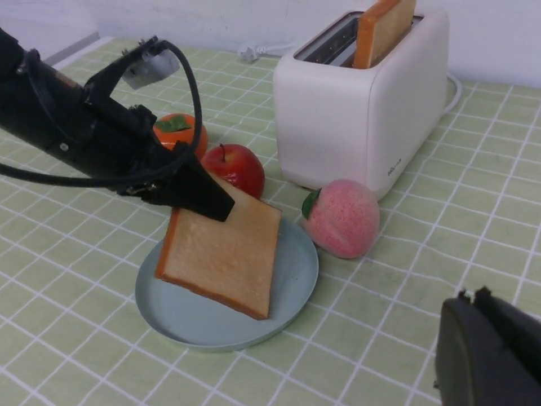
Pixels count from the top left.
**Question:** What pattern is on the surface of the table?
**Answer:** A grid of pale lines

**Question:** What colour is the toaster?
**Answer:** The toaster is white.

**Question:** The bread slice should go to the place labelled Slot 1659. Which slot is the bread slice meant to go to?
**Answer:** Slot 1659

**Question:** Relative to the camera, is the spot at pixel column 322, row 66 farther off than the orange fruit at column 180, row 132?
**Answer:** no

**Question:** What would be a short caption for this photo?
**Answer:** Robot gripper handling sliced bread

